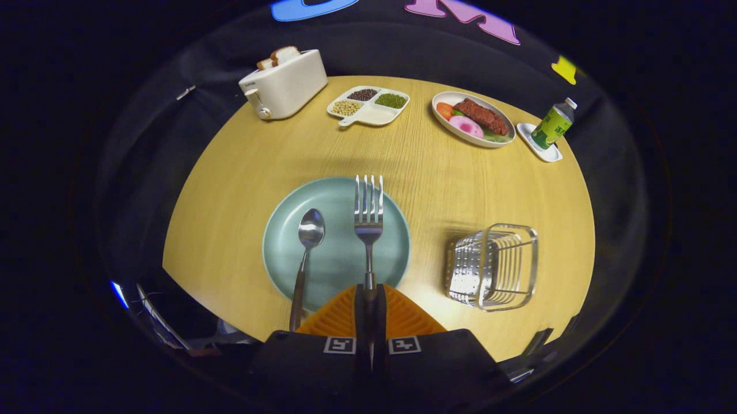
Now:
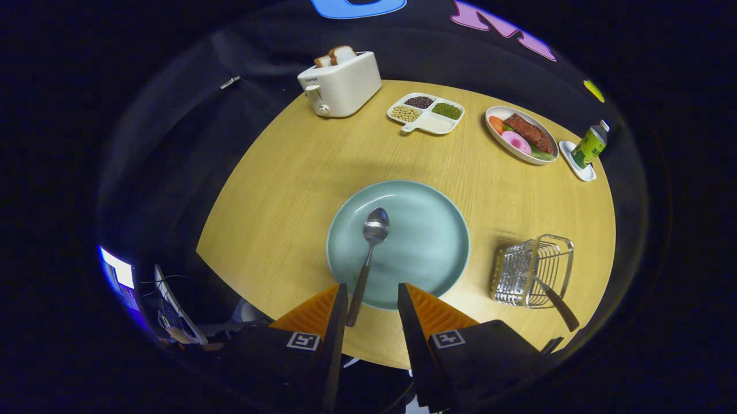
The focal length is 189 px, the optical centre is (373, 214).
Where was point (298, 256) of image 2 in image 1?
[244, 265]
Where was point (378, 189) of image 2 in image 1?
[310, 189]
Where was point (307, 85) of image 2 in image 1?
[247, 89]
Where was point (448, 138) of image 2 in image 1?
[389, 128]
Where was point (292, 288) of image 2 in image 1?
[244, 298]
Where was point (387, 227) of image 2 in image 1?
[321, 229]
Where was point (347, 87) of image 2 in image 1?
[286, 88]
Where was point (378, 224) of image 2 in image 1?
[312, 226]
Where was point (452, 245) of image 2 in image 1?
[392, 242]
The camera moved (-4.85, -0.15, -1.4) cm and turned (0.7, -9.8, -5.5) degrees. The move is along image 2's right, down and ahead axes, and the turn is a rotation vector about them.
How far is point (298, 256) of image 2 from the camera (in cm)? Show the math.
Match in image 1: (244, 265)
Lens distortion: too large to triangulate
Depth ≈ 28.7 cm
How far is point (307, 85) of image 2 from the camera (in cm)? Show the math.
Match in image 1: (247, 89)
Lens distortion: too large to triangulate
Depth ≈ 30.5 cm
